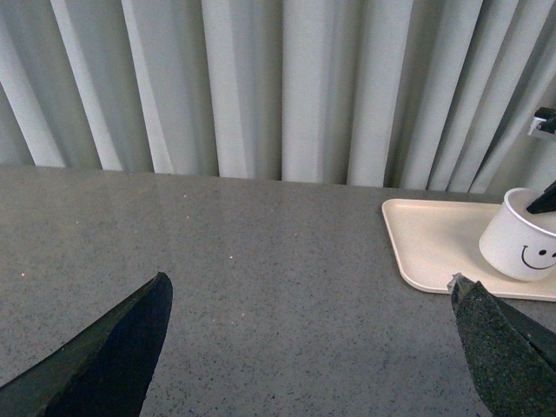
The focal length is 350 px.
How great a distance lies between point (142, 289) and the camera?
0.290 ft

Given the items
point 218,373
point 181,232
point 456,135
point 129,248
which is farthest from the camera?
point 456,135

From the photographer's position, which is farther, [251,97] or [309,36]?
[251,97]

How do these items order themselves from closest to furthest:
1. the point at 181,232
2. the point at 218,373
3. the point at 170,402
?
the point at 170,402 < the point at 218,373 < the point at 181,232

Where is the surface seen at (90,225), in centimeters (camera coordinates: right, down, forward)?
(-30.2, 1.9, 55.8)

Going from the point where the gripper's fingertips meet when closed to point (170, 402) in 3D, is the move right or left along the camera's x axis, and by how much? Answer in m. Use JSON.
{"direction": "left", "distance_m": 0.105}

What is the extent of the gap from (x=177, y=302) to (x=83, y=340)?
35.9 cm

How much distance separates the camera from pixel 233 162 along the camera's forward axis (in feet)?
2.236

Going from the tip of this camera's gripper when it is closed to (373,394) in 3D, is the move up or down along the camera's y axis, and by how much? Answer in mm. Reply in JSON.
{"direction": "down", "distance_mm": 145}

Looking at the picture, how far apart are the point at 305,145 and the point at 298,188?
0.083 metres

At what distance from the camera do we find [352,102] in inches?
24.27

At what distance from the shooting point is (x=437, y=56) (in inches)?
20.90

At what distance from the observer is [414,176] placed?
2.146ft

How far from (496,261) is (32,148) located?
0.852 meters

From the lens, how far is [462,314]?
93mm

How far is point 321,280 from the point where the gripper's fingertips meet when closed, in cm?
35.4

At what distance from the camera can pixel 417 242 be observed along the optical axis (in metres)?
0.516

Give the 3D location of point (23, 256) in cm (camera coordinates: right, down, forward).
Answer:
(-36.1, 6.1, 48.7)

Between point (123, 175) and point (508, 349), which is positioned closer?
point (508, 349)

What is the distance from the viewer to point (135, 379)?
0.081 meters

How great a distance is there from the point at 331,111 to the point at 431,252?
29.6 centimetres

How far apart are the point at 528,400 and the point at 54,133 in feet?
2.728

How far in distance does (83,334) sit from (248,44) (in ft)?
1.891

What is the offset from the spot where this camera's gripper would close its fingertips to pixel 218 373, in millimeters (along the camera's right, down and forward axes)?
(-66, 133, 233)

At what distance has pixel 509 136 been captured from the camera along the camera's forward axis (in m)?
0.582

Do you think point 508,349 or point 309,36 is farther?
point 309,36

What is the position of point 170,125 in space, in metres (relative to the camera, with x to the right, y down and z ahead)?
(-0.199, -0.165, 0.646)
